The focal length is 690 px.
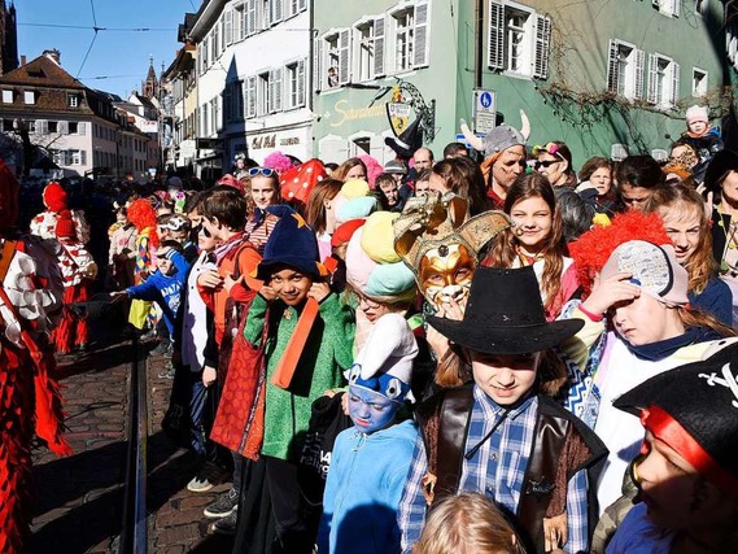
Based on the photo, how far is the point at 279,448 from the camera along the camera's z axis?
351 cm

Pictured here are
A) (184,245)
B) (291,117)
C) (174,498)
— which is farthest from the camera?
(291,117)

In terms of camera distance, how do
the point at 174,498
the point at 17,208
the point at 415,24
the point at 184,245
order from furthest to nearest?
the point at 415,24 → the point at 184,245 → the point at 174,498 → the point at 17,208

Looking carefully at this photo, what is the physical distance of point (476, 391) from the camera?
7.87 feet

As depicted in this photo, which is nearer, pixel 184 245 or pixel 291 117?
pixel 184 245

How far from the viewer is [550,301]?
3.11m

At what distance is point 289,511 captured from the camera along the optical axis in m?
3.50

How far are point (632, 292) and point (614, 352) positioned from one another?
271 millimetres

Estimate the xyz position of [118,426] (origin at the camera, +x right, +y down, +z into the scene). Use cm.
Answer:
(-228, 136, 630)

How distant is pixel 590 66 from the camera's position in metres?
19.0

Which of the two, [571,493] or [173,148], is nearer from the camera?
[571,493]

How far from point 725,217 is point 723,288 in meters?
1.29

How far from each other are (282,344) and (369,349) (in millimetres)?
898

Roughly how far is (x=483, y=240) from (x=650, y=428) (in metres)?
1.52

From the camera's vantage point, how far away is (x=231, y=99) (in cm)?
2978

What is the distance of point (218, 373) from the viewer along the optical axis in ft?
14.5

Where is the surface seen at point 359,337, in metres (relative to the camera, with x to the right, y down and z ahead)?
(-0.04, 0.30, 3.36)

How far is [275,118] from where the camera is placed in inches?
992

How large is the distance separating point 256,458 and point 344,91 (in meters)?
18.0

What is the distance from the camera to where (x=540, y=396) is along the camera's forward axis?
232 centimetres

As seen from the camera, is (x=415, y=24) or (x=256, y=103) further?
(x=256, y=103)

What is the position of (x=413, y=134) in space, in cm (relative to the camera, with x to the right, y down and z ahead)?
(93, -302, 1465)

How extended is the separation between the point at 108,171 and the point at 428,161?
5282 centimetres
